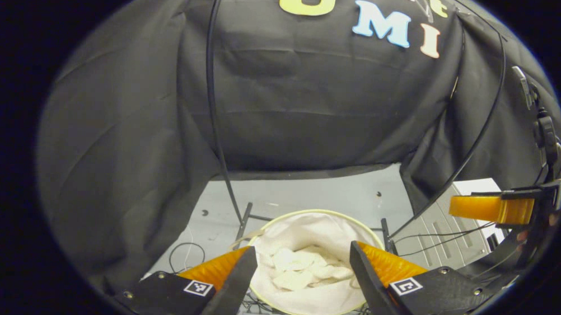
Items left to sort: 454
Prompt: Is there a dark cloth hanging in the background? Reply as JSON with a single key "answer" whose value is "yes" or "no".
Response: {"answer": "yes"}

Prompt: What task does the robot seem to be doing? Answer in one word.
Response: Picking

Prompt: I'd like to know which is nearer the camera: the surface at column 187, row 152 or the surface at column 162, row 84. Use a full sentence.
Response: Measured from the camera, the closer of the surface at column 187, row 152 and the surface at column 162, row 84 is the surface at column 162, row 84.

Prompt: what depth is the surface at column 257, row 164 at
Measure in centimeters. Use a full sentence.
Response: Looking through the camera, the surface at column 257, row 164 is about 133.1 centimeters away.

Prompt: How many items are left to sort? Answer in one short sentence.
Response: There are 454 items left to sort.

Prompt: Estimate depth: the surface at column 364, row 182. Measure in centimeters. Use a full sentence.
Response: Looking through the camera, the surface at column 364, row 182 is about 126.6 centimeters away.

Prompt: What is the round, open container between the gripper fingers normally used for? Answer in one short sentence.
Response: It is normally used for holding or storing things.

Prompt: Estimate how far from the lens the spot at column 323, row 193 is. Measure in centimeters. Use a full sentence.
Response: The estimated depth of the spot at column 323, row 193 from the camera is 123.5 centimeters.

